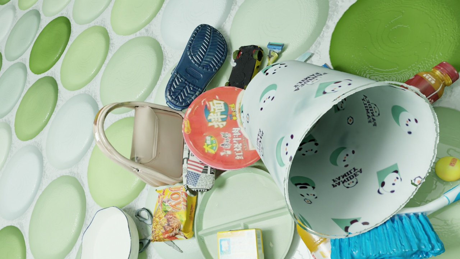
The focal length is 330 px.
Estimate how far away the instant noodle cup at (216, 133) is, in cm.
71.7
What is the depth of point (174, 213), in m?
0.743
